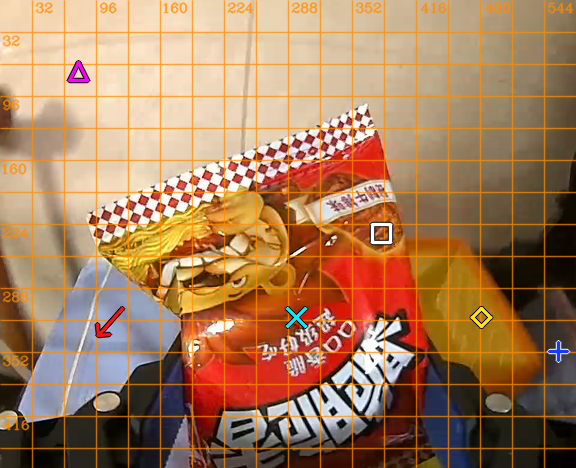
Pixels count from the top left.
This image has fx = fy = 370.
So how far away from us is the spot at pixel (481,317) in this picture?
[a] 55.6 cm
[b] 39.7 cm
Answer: [b] 39.7 cm
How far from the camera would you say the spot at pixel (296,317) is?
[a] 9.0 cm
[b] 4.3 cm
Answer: [a] 9.0 cm
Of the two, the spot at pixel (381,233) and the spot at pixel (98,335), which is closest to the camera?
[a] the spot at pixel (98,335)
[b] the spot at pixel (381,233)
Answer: [b] the spot at pixel (381,233)
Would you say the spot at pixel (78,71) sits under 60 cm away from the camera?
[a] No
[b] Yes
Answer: [b] Yes
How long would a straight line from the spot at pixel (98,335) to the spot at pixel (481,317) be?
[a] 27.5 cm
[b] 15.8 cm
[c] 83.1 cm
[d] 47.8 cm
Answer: [d] 47.8 cm
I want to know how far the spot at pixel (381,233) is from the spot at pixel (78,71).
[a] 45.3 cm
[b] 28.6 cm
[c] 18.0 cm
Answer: [a] 45.3 cm
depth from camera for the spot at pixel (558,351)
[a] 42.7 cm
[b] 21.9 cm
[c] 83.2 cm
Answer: [a] 42.7 cm
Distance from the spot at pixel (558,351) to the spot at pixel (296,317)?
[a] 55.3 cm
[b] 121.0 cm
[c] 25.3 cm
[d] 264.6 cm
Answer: [a] 55.3 cm
